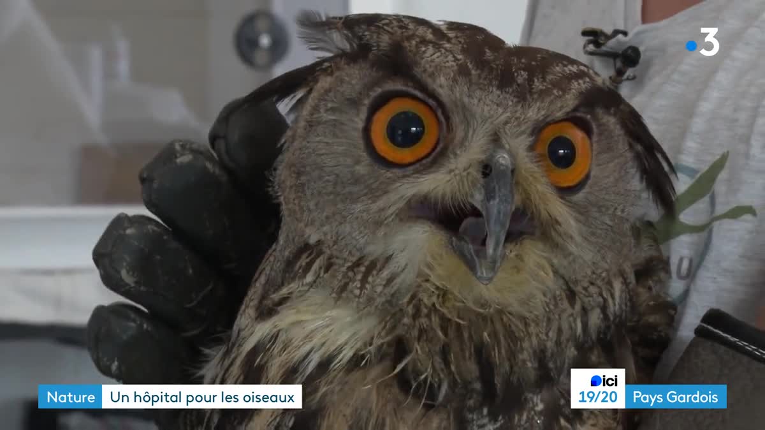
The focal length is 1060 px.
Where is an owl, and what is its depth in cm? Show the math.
Pixel: (451, 235)
Edge pixels: (187, 427), (626, 106)
Span in the image = sqrt((626 - 187)**2 + (427 - 106)**2) = 544 px
Real span ~ 18.7 cm
Distance = focal length * real span / span in the image = 1060 * 18.7 / 544 = 36.4 cm
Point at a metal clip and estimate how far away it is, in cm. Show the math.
Pixel: (617, 57)
Edge pixels: (584, 27), (634, 75)
Span in the image = sqrt((634 - 584)**2 + (75 - 27)**2) = 69 px
Real span ~ 2.9 cm
Distance = focal length * real span / span in the image = 1060 * 2.9 / 69 = 44.6 cm
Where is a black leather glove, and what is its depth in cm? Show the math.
Pixel: (188, 251)
Edge pixels: (123, 382), (264, 104)
Span in the image = sqrt((264 - 123)**2 + (382 - 104)**2) = 312 px
Real span ~ 13.1 cm
Distance = focal length * real span / span in the image = 1060 * 13.1 / 312 = 44.5 cm
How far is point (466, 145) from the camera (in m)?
0.347
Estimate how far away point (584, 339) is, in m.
0.380
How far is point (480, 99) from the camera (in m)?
0.346
